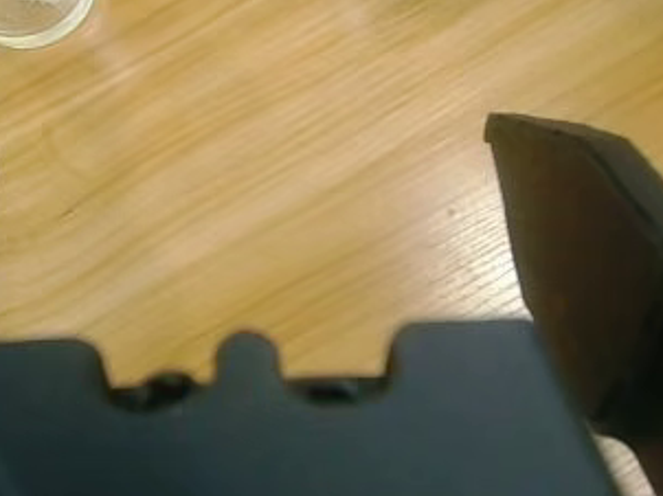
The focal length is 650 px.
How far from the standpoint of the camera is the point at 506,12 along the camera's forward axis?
29.9cm

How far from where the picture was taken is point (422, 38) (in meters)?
0.29

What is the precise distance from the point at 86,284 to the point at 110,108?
7.8 centimetres

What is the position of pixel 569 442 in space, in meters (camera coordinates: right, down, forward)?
(0.017, 0.014, 0.051)

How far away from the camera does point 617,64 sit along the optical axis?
0.994 ft

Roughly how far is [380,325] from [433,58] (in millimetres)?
120

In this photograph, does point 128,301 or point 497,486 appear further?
point 128,301

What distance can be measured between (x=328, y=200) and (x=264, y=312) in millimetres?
55

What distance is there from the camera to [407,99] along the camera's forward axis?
0.951 ft

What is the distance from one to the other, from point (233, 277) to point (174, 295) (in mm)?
26

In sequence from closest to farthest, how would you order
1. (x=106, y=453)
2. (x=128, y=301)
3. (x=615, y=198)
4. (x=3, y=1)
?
(x=106, y=453)
(x=615, y=198)
(x=3, y=1)
(x=128, y=301)

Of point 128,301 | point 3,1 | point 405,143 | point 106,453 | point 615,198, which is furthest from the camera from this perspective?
point 405,143

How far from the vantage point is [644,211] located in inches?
3.37

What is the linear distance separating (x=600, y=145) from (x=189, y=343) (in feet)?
0.67

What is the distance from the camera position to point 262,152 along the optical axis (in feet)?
0.92

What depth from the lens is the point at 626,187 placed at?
8.9cm

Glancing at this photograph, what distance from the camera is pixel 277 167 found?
28.0 centimetres

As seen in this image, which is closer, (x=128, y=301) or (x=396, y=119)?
(x=128, y=301)

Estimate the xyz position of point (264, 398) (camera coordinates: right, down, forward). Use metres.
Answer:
(-0.005, 0.012, 0.053)

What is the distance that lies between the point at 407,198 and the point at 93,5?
16.5 centimetres

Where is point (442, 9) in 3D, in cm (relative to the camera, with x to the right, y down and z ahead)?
(4.9, -10.7, 29.5)

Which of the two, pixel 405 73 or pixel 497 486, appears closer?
pixel 497 486

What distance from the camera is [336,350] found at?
0.28 metres
